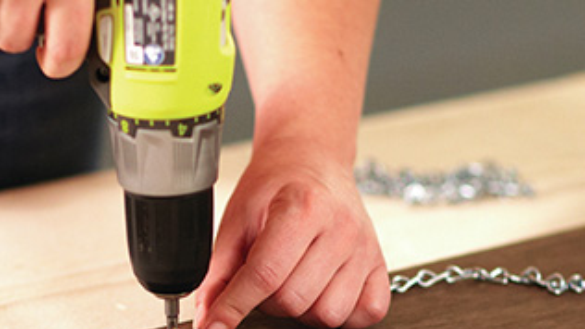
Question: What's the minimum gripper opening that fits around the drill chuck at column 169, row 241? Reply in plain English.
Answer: In reality, the drill chuck at column 169, row 241 is 4.2 centimetres wide.

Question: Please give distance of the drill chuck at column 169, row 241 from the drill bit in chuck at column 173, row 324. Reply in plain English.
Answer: The straight-line distance between the drill chuck at column 169, row 241 and the drill bit in chuck at column 173, row 324 is 7.6 centimetres.

